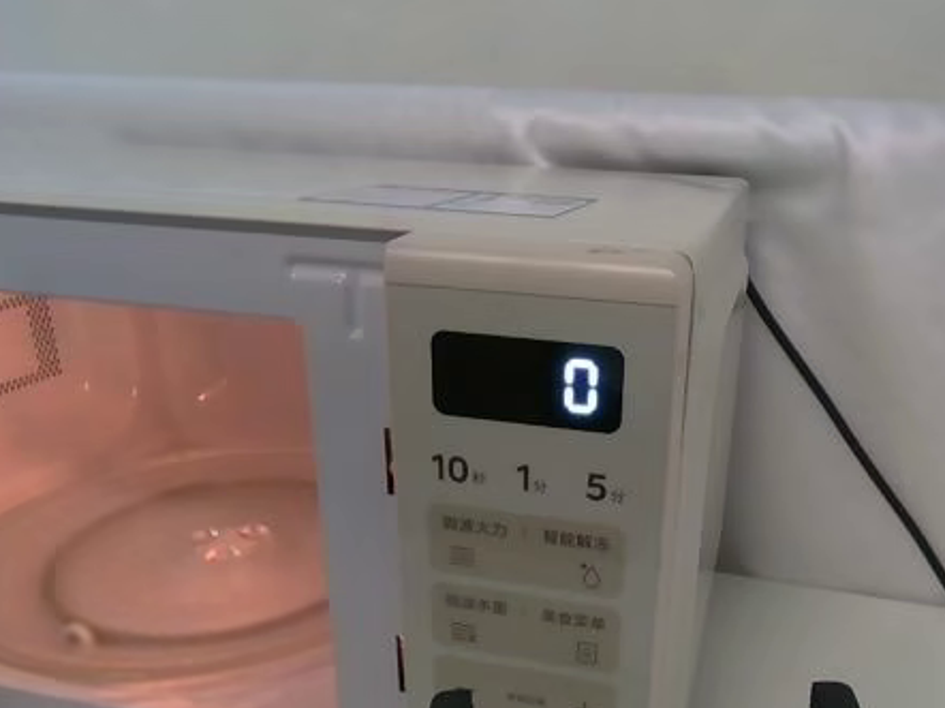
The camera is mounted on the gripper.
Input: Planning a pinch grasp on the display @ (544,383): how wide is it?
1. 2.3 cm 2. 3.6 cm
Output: 1
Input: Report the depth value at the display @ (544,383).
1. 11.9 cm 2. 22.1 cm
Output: 2
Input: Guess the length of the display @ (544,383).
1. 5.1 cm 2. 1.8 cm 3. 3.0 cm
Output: 1
